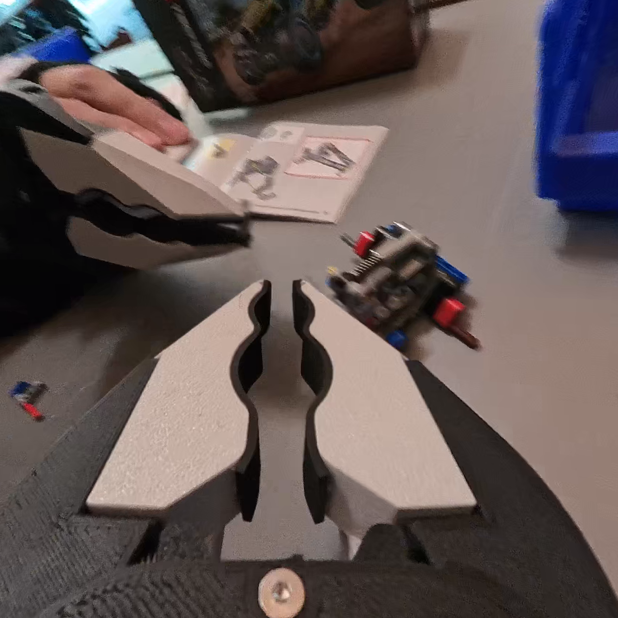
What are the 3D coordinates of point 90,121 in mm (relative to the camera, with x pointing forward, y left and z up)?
(172, 98, 84)

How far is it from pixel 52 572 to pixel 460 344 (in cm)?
18.6

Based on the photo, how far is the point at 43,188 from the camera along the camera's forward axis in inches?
7.03

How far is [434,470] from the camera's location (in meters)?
0.070

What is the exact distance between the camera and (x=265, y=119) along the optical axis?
0.416m

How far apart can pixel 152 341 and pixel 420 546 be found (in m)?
0.261

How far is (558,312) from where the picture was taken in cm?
19.3

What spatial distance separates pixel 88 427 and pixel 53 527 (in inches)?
0.78

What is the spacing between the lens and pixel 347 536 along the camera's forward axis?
16.9 cm

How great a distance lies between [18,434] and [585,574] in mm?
345

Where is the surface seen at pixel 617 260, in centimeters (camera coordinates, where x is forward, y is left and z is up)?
(19.8, -14.4, 2.2)

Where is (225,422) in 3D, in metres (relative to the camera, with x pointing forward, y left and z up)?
(0.076, 0.017, -0.023)

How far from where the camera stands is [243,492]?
7.2 centimetres

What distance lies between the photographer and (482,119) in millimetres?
290

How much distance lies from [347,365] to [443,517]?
38 millimetres

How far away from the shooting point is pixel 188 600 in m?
0.047

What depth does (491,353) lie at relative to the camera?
0.634 feet
